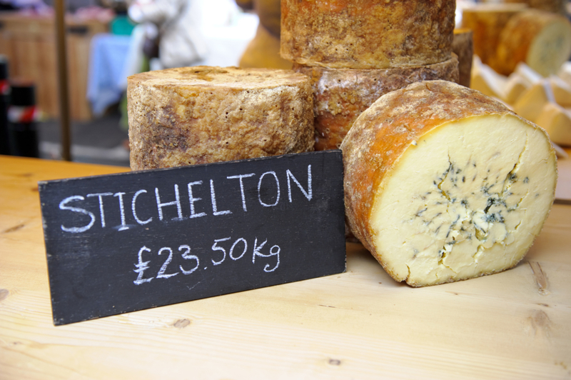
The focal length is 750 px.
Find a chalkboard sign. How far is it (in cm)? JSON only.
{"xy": [190, 232], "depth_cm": 75.2}
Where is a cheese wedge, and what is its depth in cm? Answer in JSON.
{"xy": [446, 183], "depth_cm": 76.0}
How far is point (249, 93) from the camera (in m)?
0.778
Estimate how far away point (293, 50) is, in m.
0.895
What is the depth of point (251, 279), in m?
0.782
